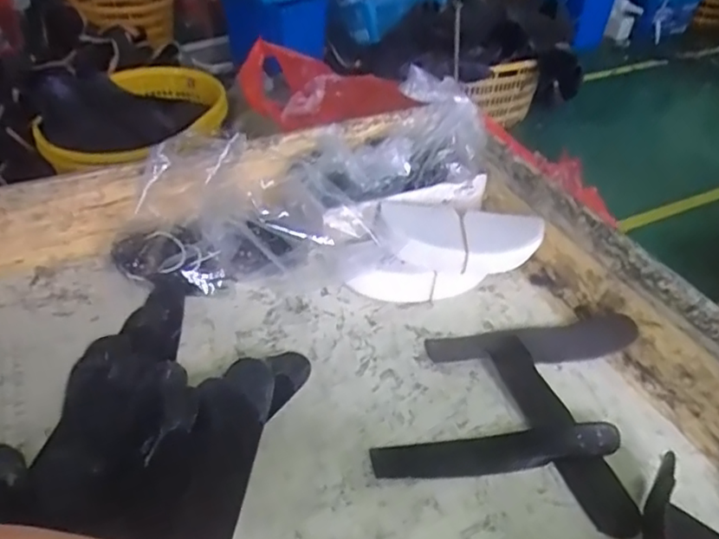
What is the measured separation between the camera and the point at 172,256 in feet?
1.851

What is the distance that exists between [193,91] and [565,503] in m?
2.058

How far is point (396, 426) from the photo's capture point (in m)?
0.463

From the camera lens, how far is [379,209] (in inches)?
22.97

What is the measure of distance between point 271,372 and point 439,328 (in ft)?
0.499

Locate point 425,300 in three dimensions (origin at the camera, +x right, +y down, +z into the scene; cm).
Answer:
(6.0, 2.8, 56.4)

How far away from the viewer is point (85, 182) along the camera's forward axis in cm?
58.2

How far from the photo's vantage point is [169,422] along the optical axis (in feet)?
1.451

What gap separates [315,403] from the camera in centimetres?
47.7

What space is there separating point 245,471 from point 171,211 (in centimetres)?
28.1

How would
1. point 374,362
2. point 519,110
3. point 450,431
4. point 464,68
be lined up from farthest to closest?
point 519,110 > point 464,68 > point 374,362 > point 450,431

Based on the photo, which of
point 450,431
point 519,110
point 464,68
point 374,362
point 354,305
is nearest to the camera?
point 450,431

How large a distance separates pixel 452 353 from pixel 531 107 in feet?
6.599

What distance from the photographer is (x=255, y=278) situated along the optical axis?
58.2 cm

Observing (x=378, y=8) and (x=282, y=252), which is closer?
(x=282, y=252)

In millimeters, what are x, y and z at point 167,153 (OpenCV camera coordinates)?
(-172, -104, 559)

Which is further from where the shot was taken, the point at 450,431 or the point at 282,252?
the point at 282,252

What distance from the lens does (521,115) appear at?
2357mm

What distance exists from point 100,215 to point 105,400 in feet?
0.717

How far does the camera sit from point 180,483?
1.359 feet

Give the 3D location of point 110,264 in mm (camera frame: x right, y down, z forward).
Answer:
(-240, -5, 601)

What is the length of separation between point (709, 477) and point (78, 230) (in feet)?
1.900

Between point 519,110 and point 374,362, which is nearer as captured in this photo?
point 374,362
